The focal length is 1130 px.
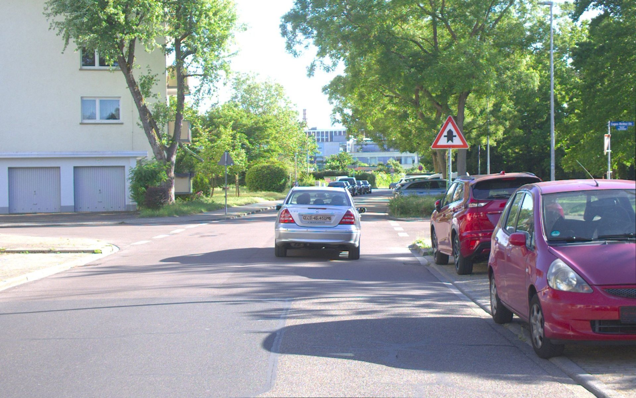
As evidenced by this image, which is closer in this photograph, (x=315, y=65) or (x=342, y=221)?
(x=342, y=221)

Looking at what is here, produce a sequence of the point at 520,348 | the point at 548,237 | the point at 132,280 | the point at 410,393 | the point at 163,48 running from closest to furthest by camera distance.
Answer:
1. the point at 410,393
2. the point at 548,237
3. the point at 520,348
4. the point at 132,280
5. the point at 163,48

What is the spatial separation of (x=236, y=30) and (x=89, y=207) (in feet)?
37.0

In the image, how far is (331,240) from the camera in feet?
69.5

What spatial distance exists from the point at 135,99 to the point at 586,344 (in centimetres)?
5148

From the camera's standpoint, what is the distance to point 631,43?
172 ft

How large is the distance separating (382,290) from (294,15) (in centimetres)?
3441

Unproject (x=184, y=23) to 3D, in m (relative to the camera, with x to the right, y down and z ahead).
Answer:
(-6.41, -8.34, 55.48)

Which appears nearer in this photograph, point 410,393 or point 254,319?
point 410,393

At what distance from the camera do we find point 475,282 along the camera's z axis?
17954 mm

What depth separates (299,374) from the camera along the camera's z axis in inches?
357

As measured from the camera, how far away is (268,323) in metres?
12.4

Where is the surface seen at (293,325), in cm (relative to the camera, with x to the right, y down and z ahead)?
(-24, 141, 1229)

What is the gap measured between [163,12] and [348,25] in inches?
347

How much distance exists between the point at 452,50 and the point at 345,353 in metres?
45.5

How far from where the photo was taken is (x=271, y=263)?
2114 cm

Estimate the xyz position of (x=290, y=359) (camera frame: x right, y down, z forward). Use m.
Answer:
(-0.22, 1.43, 9.98)

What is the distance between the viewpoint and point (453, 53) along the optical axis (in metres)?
47.5

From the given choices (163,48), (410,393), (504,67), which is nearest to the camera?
(410,393)

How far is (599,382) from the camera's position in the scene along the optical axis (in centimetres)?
887

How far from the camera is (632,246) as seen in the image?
9922 mm

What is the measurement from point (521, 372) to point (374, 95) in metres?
55.7

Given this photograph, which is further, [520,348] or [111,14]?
[111,14]
